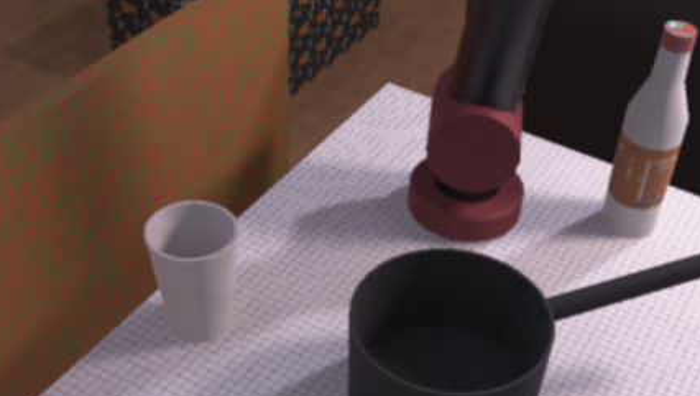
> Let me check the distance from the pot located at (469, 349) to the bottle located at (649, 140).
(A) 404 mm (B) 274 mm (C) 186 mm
(B)
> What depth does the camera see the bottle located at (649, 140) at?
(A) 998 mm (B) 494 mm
(A)
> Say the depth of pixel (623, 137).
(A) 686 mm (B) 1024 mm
(B)
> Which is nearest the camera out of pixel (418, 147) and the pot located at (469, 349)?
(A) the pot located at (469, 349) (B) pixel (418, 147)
(A)
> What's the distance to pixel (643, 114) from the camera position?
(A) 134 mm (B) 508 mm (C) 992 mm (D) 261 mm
(C)
